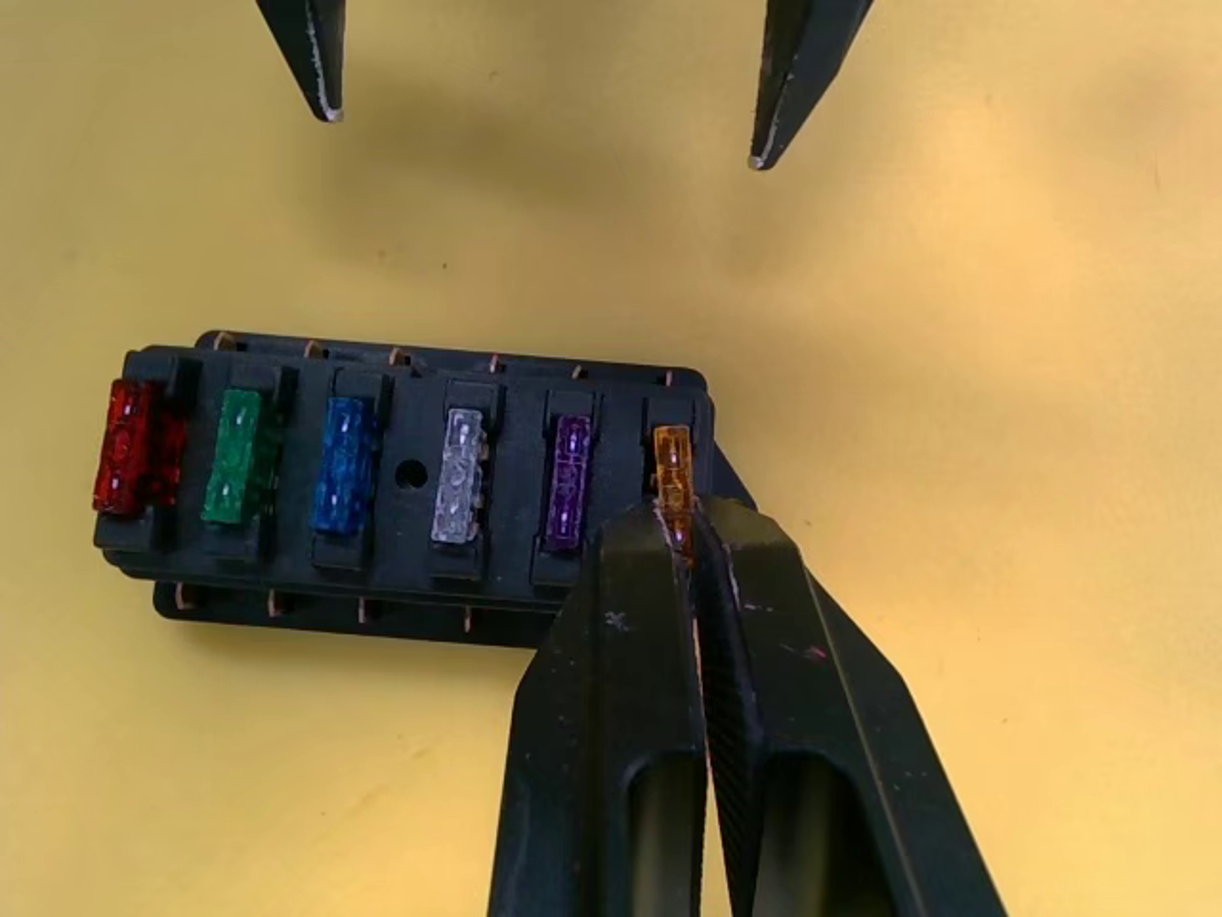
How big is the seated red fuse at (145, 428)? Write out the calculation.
True span ≈ 1.8 cm
Opposite edges: (131, 514), (153, 382)
Apparent span = √((153 − 131)² + (514 − 382)²) = 134 px
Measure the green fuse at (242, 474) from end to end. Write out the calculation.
True span ≈ 1.8 cm
Opposite edges: (233, 524), (258, 392)
Apparent span = √((258 − 233)² + (524 − 392)²) = 134 px
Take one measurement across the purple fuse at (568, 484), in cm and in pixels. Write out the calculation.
True span ≈ 1.9 cm
Opposite edges: (561, 550), (576, 415)
Apparent span = √((576 − 561)² + (550 − 415)²) = 136 px
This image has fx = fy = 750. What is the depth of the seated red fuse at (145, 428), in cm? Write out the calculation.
Distance from the camera = focal length × true span / apparent span = 750 × 1.8 / 134 = 10.1 cm
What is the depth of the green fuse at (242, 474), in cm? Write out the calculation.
Distance from the camera = focal length × true span / apparent span = 750 × 1.8 / 134 = 10.1 cm
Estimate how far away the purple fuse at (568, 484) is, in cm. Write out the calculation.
Distance from the camera = focal length × true span / apparent span = 750 × 1.9 / 136 = 10.5 cm
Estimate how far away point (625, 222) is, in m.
0.141
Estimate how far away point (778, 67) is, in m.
0.109
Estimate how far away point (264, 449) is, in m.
0.102
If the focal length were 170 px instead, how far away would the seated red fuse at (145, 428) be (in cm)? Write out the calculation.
Distance from the camera = focal length × true span / apparent span = 170 × 1.8 / 134 = 2.3 cm
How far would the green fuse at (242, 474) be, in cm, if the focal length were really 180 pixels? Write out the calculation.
Distance from the camera = focal length × true span / apparent span = 180 × 1.8 / 134 = 2.4 cm
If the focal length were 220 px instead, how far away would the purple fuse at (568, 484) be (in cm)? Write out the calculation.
Distance from the camera = focal length × true span / apparent span = 220 × 1.9 / 136 = 3.1 cm
